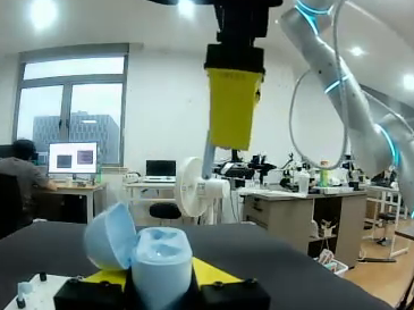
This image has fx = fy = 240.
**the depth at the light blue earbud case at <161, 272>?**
roughly 0.3 feet

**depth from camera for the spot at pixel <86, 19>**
roughly 6.6 feet

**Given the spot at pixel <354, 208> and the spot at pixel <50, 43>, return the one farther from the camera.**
the spot at pixel <50, 43>

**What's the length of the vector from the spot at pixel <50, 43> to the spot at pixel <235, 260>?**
roughly 10.3 feet

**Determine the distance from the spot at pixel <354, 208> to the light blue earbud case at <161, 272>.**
roughly 6.4 feet

